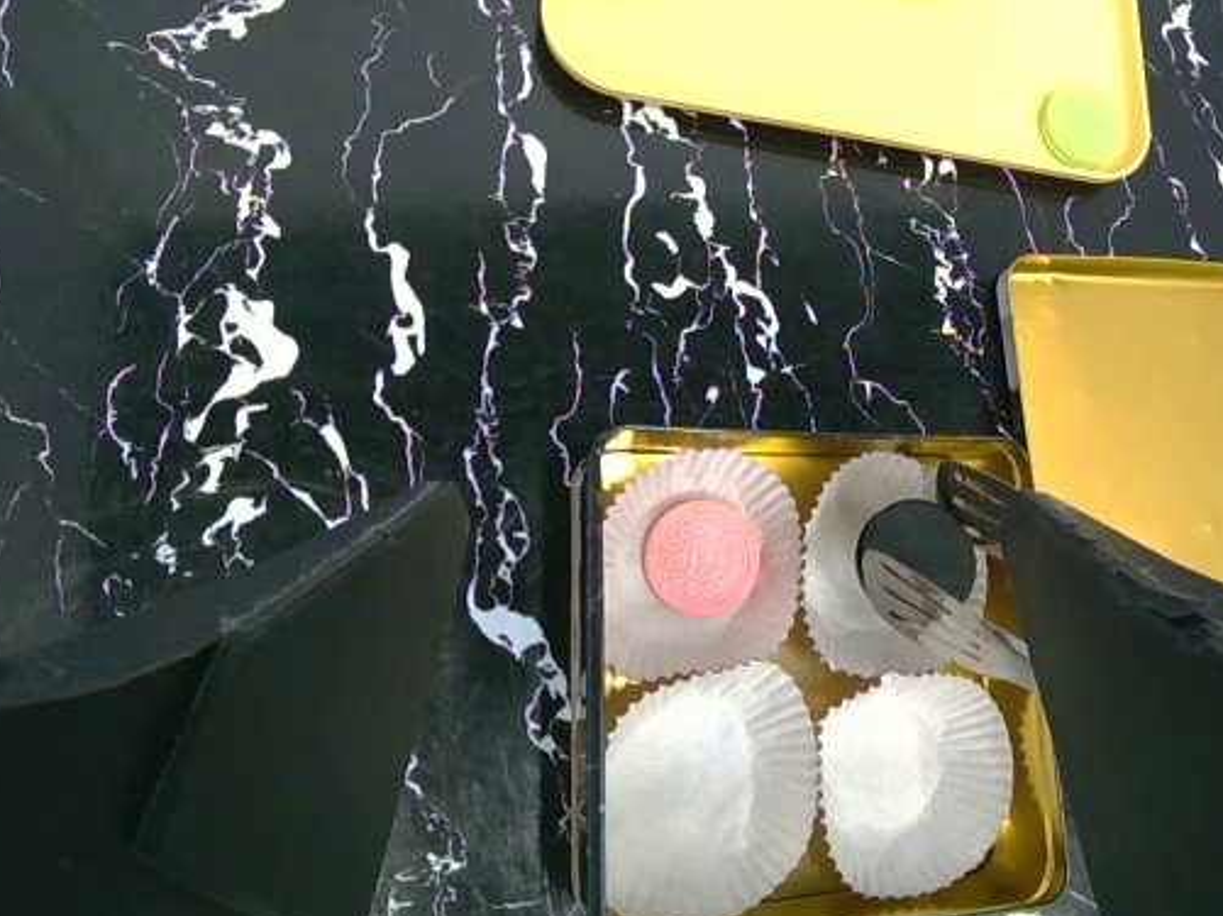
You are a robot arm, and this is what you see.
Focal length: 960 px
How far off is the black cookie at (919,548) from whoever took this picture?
about 35.2 centimeters
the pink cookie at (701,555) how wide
about 4.5 centimeters
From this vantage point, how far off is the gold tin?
about 36.1 centimeters
